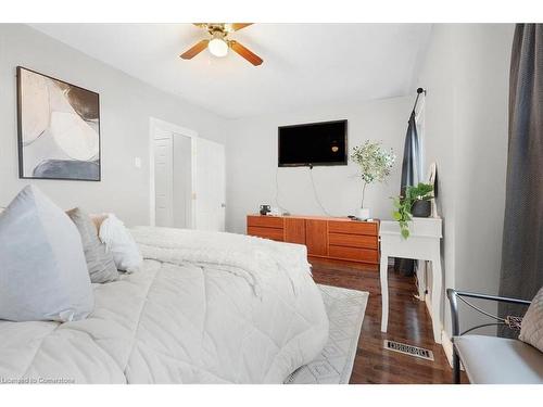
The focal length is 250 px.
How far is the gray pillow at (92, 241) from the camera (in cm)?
109.7
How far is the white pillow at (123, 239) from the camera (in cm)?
123.3
